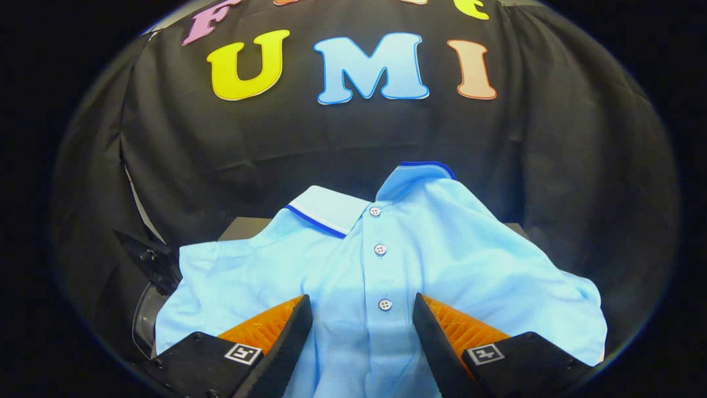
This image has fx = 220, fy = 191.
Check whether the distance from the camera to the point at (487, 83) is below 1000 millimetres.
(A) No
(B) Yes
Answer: B
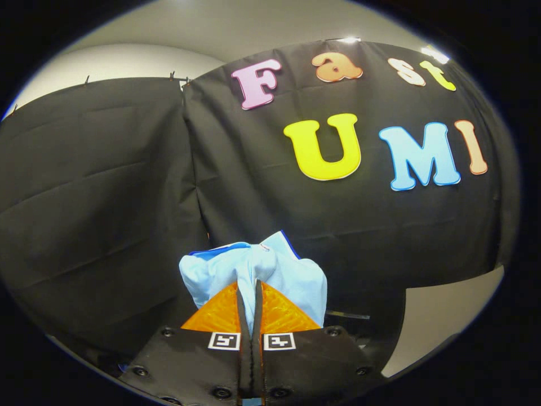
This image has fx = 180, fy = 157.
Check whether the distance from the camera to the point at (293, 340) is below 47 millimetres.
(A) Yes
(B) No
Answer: B
